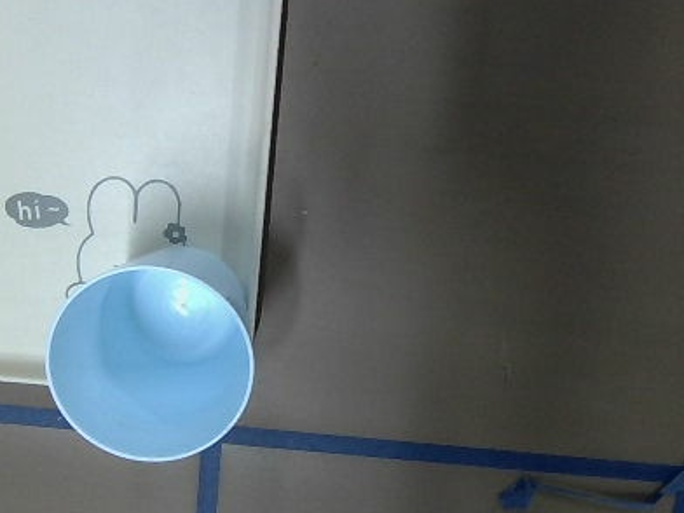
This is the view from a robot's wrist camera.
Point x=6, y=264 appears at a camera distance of 37 cm.
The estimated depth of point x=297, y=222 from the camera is 37 cm.
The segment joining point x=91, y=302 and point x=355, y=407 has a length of 14 cm.
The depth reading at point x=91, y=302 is 32 cm.
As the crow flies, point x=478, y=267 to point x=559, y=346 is 6 cm.
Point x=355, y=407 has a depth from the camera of 39 cm.
